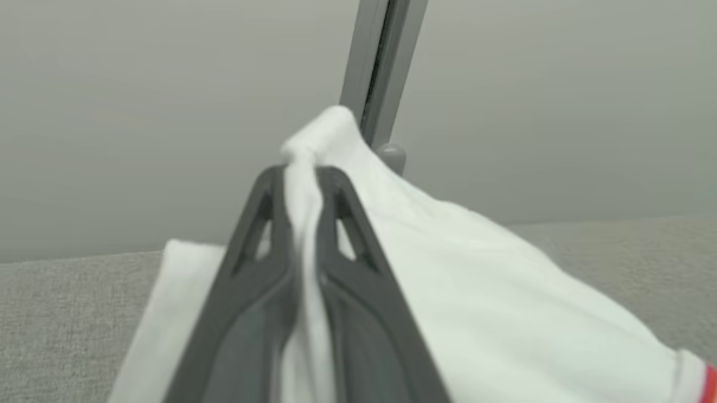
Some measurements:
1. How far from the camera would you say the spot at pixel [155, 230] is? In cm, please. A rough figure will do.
61 cm
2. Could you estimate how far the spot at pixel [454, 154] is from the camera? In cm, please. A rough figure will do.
67 cm
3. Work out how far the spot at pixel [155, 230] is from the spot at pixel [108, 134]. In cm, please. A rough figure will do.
13 cm
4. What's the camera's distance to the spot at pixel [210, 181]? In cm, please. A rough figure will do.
59 cm
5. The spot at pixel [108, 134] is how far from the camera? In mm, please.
526 mm
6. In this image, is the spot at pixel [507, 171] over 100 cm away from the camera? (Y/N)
N
